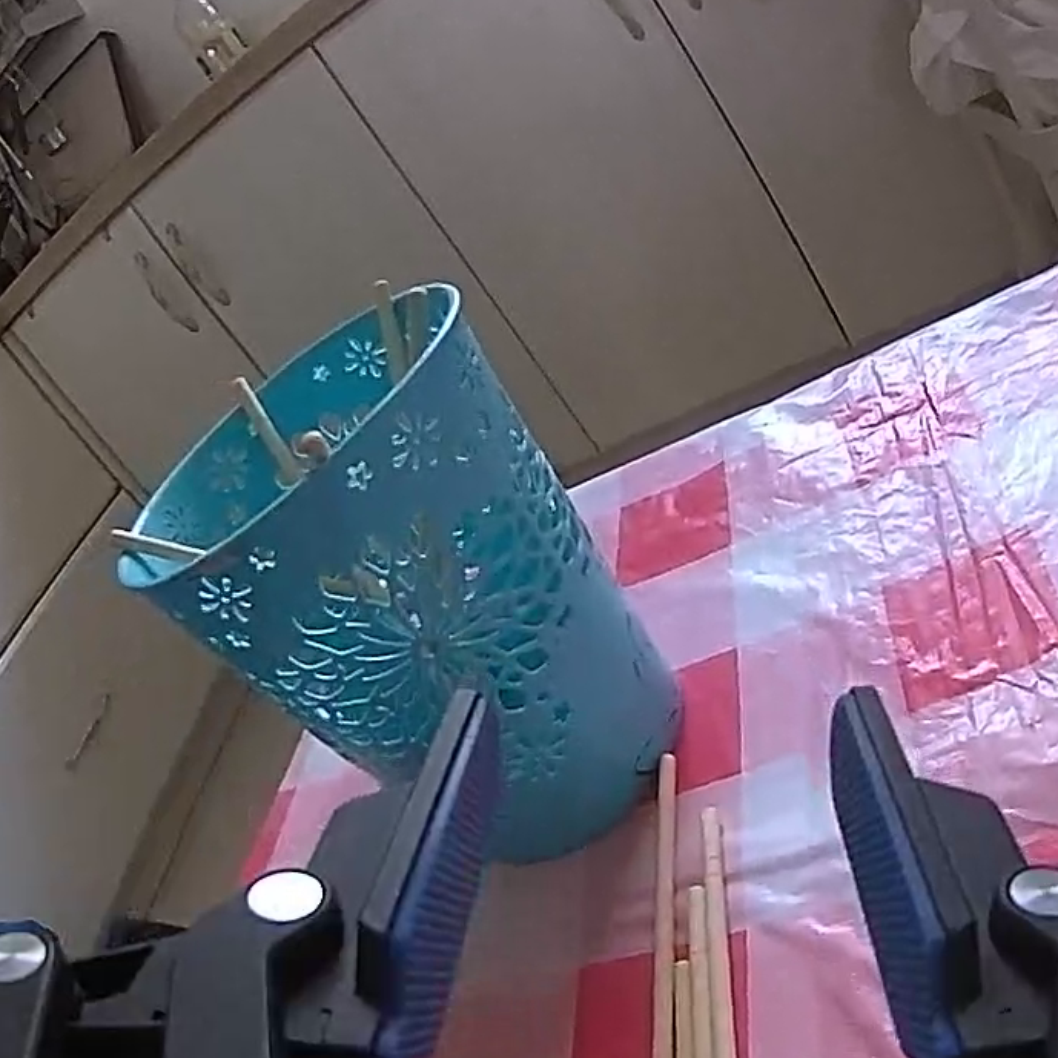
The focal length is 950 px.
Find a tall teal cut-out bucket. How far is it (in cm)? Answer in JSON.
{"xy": [426, 562], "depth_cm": 23.1}
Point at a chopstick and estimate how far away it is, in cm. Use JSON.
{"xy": [664, 834], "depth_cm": 27.6}
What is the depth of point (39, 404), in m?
1.265
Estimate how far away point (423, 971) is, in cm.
7.9
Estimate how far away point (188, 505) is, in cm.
28.7
